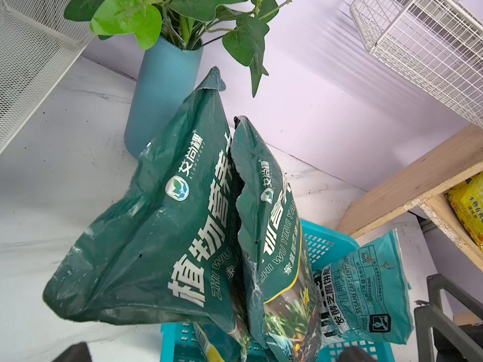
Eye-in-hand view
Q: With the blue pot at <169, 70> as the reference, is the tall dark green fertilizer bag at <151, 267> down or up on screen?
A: Down
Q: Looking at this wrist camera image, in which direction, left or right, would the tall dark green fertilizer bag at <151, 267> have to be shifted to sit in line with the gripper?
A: Right
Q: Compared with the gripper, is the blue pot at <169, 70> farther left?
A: Yes
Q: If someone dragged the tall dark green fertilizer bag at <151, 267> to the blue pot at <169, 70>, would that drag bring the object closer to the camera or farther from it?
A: Farther
